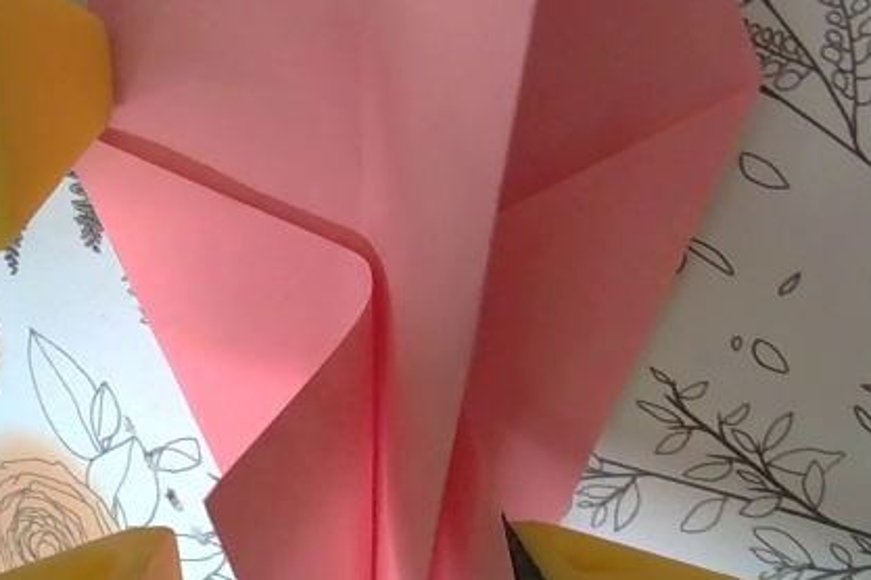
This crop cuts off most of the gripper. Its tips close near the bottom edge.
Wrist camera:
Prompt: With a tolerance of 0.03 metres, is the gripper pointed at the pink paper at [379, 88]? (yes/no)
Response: no

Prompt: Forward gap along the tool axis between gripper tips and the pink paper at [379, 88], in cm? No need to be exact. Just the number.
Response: 4

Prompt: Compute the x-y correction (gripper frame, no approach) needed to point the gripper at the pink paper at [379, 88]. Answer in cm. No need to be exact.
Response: right: 1 / up: 4

